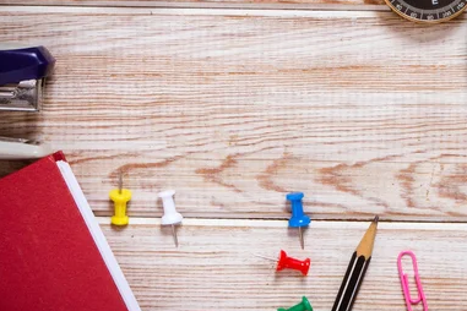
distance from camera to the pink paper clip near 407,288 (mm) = 468
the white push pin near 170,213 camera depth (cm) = 46.6
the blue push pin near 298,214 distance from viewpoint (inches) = 18.3
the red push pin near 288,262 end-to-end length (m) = 0.023
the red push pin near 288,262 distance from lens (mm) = 465
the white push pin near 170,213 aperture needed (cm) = 0.8
